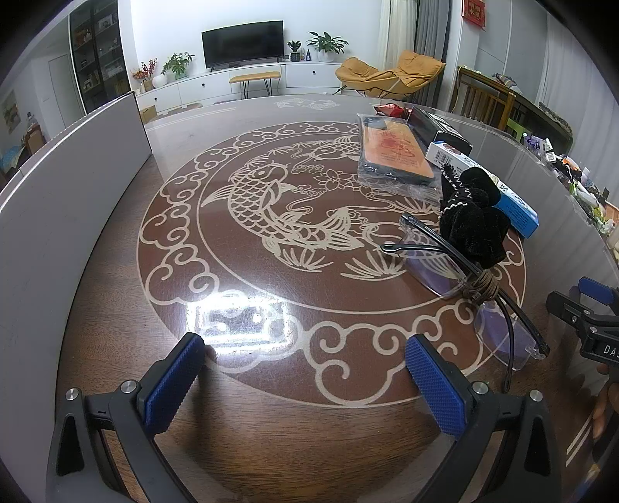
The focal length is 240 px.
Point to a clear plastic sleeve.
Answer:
[391, 151]

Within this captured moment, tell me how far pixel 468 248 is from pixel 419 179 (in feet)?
0.33

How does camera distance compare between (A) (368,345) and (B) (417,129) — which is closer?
(A) (368,345)

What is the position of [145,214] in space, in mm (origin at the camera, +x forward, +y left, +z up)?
(180, 145, 49)

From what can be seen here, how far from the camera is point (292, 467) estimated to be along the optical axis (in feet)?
0.26

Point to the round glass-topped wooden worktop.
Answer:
[116, 248]

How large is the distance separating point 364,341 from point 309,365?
31 mm

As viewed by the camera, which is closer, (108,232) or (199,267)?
(199,267)

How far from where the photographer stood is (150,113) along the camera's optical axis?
6.249 ft

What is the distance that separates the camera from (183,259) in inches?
5.85

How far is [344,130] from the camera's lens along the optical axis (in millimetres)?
275

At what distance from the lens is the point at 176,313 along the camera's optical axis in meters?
0.12

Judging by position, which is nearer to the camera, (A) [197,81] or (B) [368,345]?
(B) [368,345]

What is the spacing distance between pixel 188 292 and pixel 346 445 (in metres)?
0.12

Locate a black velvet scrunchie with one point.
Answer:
(472, 221)

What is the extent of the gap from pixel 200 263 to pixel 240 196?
7.1 cm

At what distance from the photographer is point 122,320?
12.0 centimetres

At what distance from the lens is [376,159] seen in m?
0.20

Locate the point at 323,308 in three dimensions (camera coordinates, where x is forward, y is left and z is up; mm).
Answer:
(129, -11, -22)

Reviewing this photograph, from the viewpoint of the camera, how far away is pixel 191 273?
0.465 feet
